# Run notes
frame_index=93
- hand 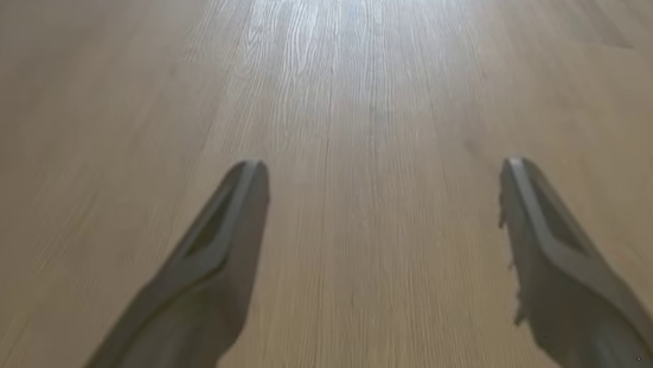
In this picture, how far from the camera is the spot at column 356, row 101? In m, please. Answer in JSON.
{"answer_m": 1.027}
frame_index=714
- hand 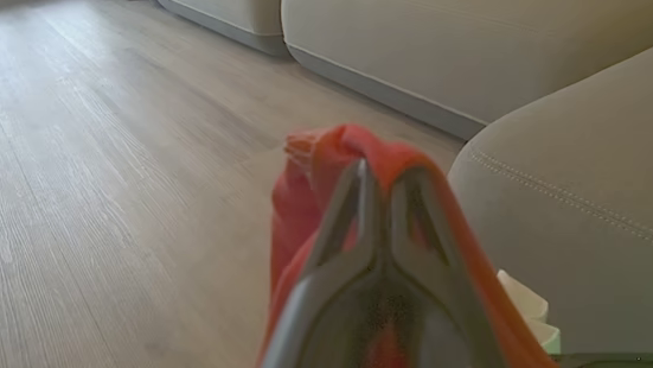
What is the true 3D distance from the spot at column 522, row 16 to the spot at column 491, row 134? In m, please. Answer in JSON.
{"answer_m": 0.513}
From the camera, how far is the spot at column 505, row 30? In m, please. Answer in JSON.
{"answer_m": 1.089}
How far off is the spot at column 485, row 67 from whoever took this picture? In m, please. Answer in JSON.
{"answer_m": 1.155}
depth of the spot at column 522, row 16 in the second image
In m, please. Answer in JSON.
{"answer_m": 1.073}
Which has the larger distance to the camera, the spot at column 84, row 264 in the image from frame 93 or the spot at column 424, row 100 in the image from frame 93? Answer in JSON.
{"answer": "spot at column 424, row 100 in the image from frame 93"}
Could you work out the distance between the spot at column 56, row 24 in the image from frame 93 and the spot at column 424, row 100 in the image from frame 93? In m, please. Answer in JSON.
{"answer_m": 0.701}
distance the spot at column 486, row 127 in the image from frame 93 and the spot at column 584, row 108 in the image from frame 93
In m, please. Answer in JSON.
{"answer_m": 0.238}
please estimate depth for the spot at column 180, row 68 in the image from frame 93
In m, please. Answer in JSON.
{"answer_m": 1.051}
